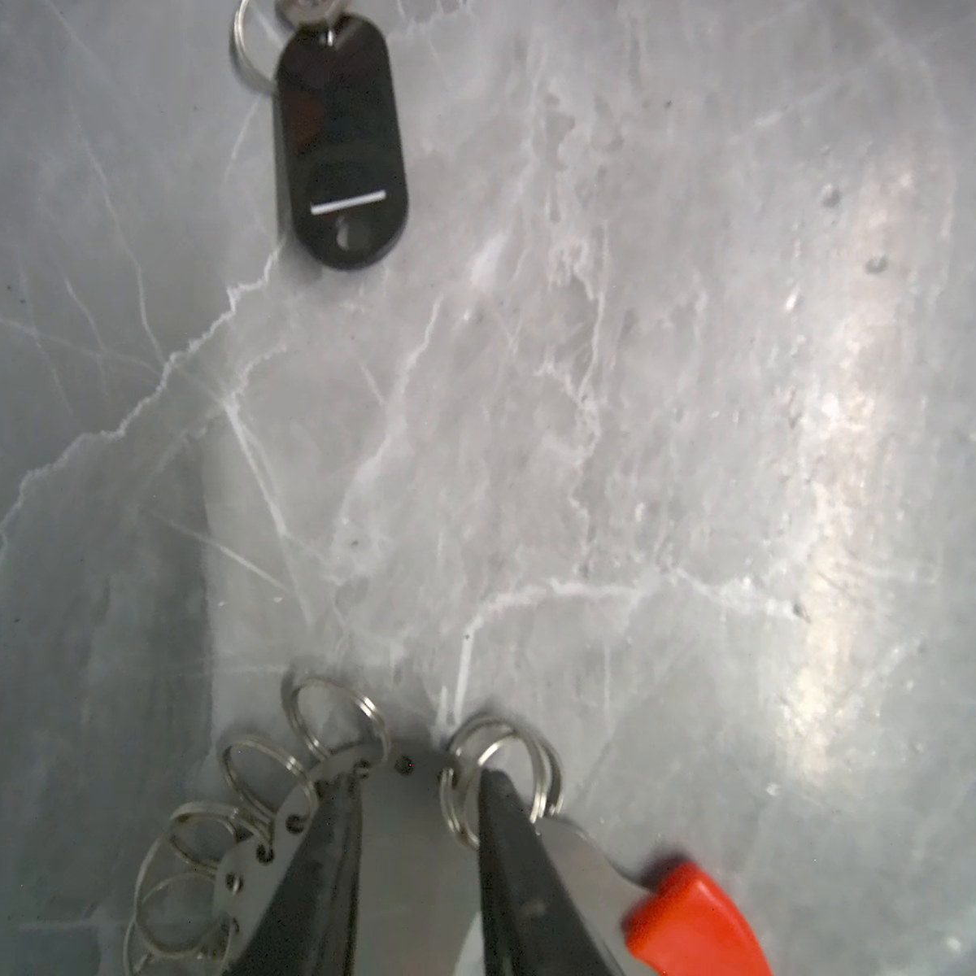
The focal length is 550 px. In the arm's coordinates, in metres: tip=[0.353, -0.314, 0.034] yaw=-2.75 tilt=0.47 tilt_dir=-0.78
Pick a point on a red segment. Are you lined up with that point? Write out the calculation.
Red segment: pixel (690, 933)
Going straight down, the gripper lands at: (436, 752)
Gap right in the picture ≈ 0.051 m
Gap up in the picture ≈ -0.030 m
Picture right, in the arm's axes = (cos(yaw), sin(yaw)) = (cos(-2.75), sin(-2.75)) = (-0.924, -0.382)
Picture up, in the arm's axes = (-sin(yaw), cos(yaw)) = (0.382, -0.924)
Move = gap right × picture right + gap up × picture up = 0.051 × (-0.924, -0.382) + (-0.030) × (0.382, -0.924) = (-0.059, 0.008) m
Target = tip + move = (0.353, -0.314) + (-0.059, 0.008) = (0.294, -0.306) m
Distance to move = √((-0.059)² + 0.008²) = 0.060 m
Lined up (within 0.02 m)? 0.060 ≥ 0.02, so no
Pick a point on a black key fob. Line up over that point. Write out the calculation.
Black key fob: pixel (342, 154)
Going straight down, the gripper lands at: (436, 752)
Gap right in the picture ≈ -0.015 m
Gap up in the picture ≈ 0.109 m
Picture right, in the arm's axes = (cos(yaw), sin(yaw)) = (cos(-2.75), sin(-2.75)) = (-0.924, -0.382)
Picture up, in the arm's axes = (-sin(yaw), cos(yaw)) = (0.382, -0.924)
Move = gap right × picture right + gap up × picture up = -0.015 × (-0.924, -0.382) + 0.109 × (0.382, -0.924) = (0.055, -0.095) m
Target = tip + move = (0.353, -0.314) + (0.055, -0.095) = (0.408, -0.409) m
Distance to move = √(0.055² + (-0.095)²) = 0.110 m
Already lined up (within 0.02 m)? 0.110 ≥ 0.02, so no
